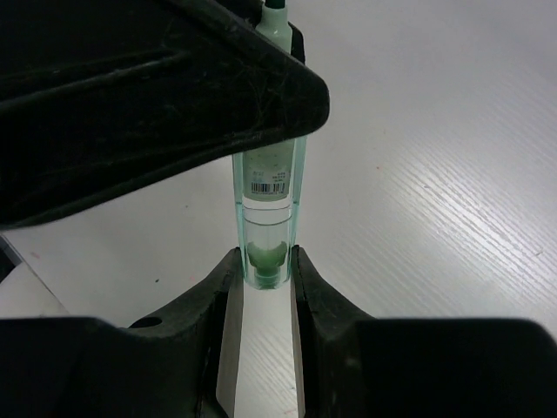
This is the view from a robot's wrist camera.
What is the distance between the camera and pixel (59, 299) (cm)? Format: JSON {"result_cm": 29.0}
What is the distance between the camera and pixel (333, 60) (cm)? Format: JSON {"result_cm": 26.7}
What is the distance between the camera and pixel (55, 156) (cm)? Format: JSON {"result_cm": 7.4}
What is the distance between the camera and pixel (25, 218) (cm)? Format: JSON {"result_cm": 7.2}
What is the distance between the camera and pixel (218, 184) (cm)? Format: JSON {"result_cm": 27.5}
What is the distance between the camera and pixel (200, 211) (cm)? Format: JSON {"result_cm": 27.6}
